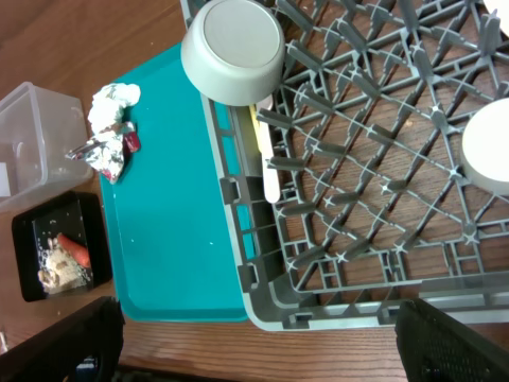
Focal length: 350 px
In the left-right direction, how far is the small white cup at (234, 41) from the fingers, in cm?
left: 3 centimeters
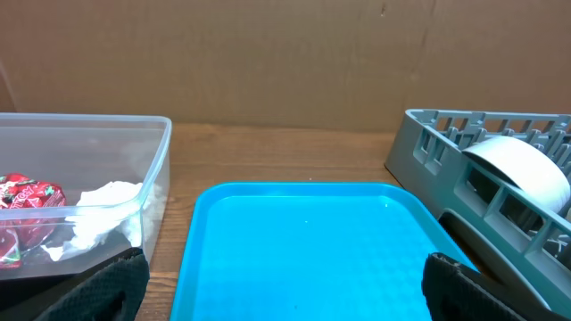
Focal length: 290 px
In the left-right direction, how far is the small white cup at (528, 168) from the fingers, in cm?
right: 25 centimeters
